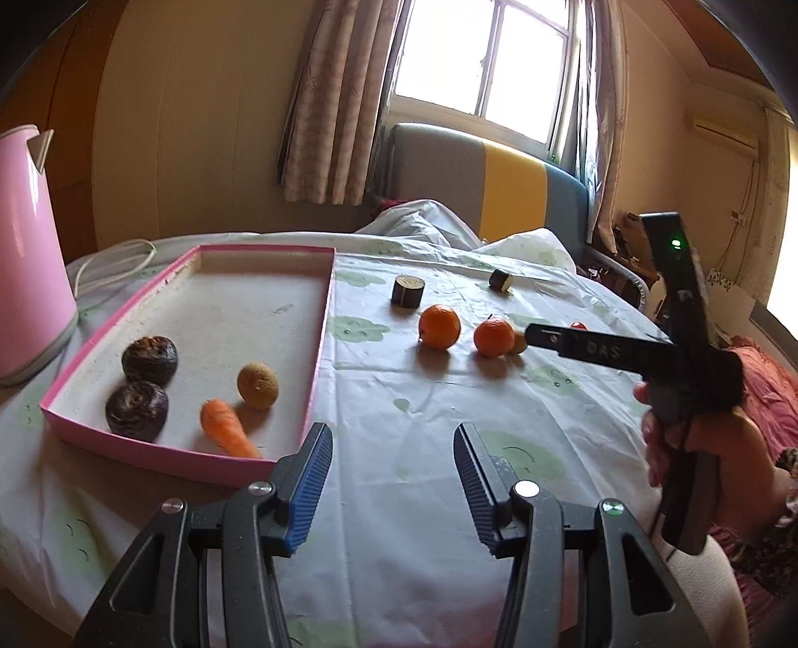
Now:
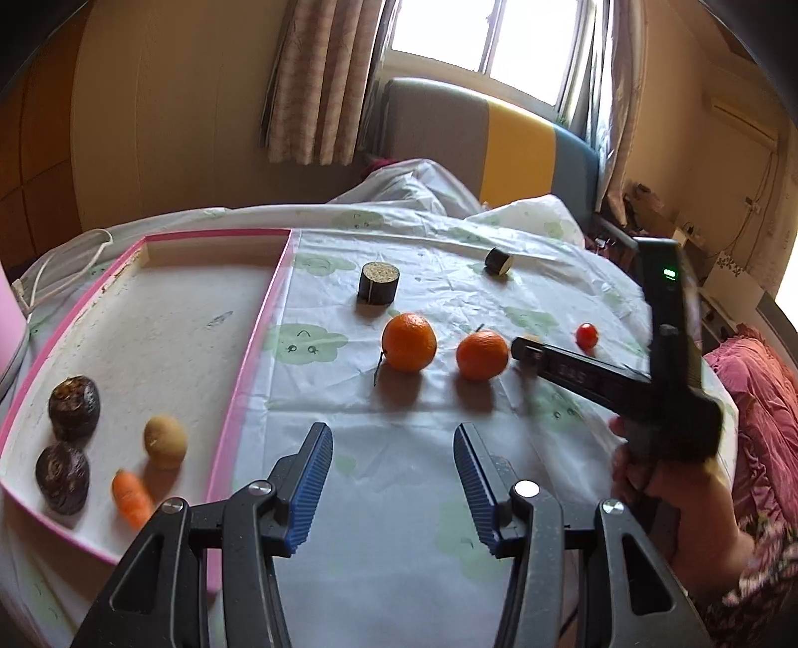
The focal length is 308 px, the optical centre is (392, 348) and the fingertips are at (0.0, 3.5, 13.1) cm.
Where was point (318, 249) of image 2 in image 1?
[353, 268]
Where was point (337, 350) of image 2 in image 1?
[383, 334]
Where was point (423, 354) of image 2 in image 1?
[452, 334]
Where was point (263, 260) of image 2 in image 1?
[309, 272]
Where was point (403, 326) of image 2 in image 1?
[436, 311]
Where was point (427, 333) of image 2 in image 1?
[455, 318]
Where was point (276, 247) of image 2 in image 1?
[321, 262]
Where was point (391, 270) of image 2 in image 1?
[418, 281]
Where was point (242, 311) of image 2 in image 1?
[301, 305]
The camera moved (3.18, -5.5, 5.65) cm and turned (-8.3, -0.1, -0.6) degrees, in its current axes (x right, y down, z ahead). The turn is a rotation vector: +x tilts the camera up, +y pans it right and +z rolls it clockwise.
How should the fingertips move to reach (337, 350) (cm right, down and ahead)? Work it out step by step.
Match in image 1: (383, 334)
Lens distortion: small
Without the rotation = (383, 334) rotated by (8.3, 0.1, 0.6) degrees = (384, 289)
Shift in y = 289 − 350 = -61 px
Pixels from centre = 289 − 348 = -59 px
Depth = (focal length × move down − pixels from centre × move ahead) ÷ shift = (308 × (-5.5) − (-59) × 5.65) ÷ (-61) = (-1694 − (-333.35)) ÷ (-61) = -1360.65 ÷ (-61) = 22.3 cm
Right of the camera = (x − centre x) × depth ÷ focal length = (337 − 392) × 22.3 ÷ 308 = -4.0 cm
Down from the camera = (y − centre y) × depth ÷ focal length = (350 − 348) × 22.3 ÷ 308 = 0.1 cm
From the fingertips = (right, down, depth) − fingertips = (-4.0, 0.1, 22.3) − (0.0, 3.5, 13.1) = (-4.0, -3.4, 9.2) cm
Would closing now pinch that exact spot? no
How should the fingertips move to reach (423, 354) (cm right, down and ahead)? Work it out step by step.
Match in image 1: (452, 334)
Lens distortion: small
Without the rotation = (452, 334) rotated by (8.3, 0.1, 0.6) degrees = (454, 289)
Shift in y = 289 − 354 = -65 px
Pixels from centre = 289 − 348 = -59 px
Depth = (focal length × move down − pixels from centre × move ahead) ÷ shift = (308 × (-5.5) − (-59) × 5.65) ÷ (-65) = (-1694 − (-333.35)) ÷ (-65) = -1360.65 ÷ (-65) = 20.9 cm
Right of the camera = (x − centre x) × depth ÷ focal length = (423 − 392) × 20.9 ÷ 308 = 2.1 cm
Down from the camera = (y − centre y) × depth ÷ focal length = (354 − 348) × 20.9 ÷ 308 = 0.4 cm
From the fingertips = (right, down, depth) − fingertips = (2.1, 0.4, 20.9) − (0.0, 3.5, 13.1) = (2.1, -3.1, 7.8) cm
Would closing now pinch that exact spot? no
